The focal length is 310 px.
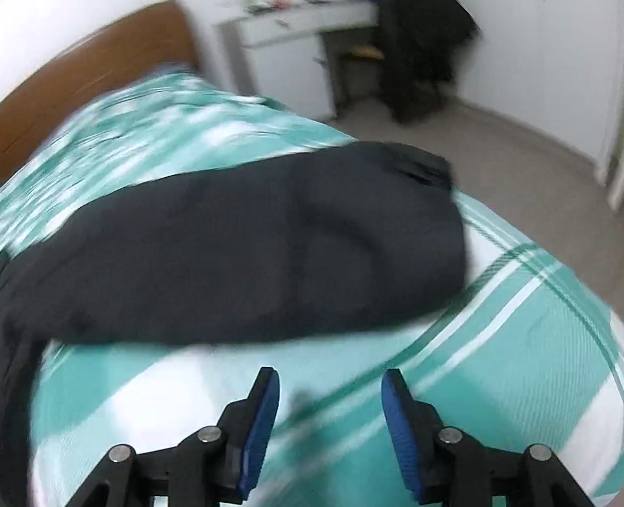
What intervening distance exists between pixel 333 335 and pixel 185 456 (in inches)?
3.93

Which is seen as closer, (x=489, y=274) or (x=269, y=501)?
(x=269, y=501)

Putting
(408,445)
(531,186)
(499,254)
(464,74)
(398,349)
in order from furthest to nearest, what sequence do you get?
(464,74), (531,186), (499,254), (398,349), (408,445)

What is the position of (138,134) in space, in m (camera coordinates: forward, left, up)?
(0.762, 0.504, 0.360)

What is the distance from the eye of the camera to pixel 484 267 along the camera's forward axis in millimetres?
154

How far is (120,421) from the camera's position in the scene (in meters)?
0.14

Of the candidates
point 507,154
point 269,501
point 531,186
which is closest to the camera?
point 269,501

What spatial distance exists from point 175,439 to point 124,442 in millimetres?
41

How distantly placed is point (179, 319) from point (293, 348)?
0.07 m

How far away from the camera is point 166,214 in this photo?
237 millimetres

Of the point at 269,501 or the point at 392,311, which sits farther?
the point at 392,311

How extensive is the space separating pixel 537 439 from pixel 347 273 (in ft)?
0.39

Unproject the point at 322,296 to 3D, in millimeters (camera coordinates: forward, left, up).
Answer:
(148, -5, -21)

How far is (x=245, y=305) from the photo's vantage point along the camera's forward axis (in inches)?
6.22

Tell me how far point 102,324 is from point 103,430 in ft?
0.26

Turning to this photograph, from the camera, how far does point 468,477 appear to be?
0.162 feet

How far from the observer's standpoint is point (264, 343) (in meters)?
0.16

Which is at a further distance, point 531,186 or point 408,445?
point 531,186

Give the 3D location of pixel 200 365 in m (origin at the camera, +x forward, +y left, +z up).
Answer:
(0.158, 0.063, -0.061)

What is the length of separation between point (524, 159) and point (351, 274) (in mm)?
1613

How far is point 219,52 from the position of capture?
162.8 cm

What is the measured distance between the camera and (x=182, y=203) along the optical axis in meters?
0.24

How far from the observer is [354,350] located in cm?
14.0
